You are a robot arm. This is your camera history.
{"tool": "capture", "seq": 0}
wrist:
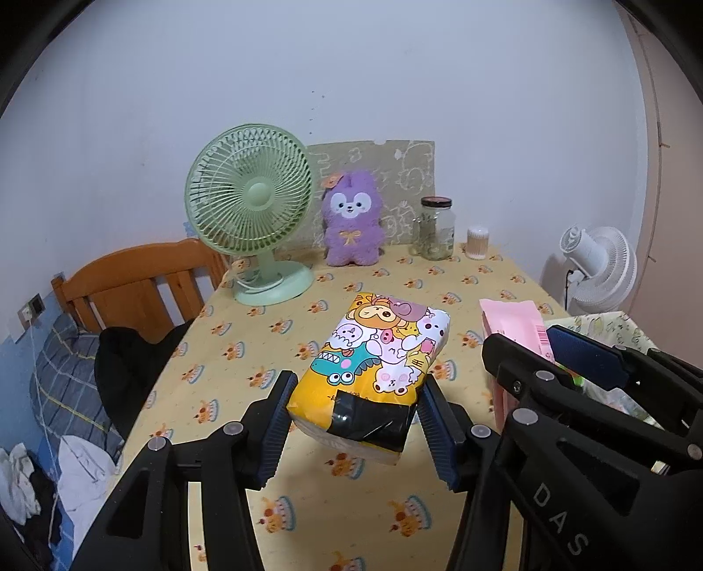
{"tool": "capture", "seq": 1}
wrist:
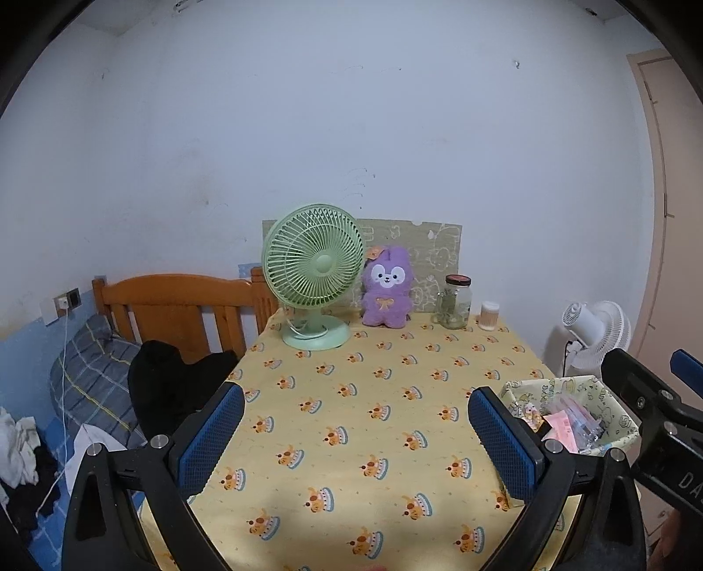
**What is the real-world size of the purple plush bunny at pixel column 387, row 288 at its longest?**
That's around 0.226 m.

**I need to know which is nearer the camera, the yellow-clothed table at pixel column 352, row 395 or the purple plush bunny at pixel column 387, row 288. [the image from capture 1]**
The yellow-clothed table is closest.

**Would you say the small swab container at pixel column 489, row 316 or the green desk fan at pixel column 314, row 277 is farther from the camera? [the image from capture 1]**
The small swab container sits farther back.

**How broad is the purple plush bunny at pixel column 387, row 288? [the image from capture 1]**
Just about 0.125 m.

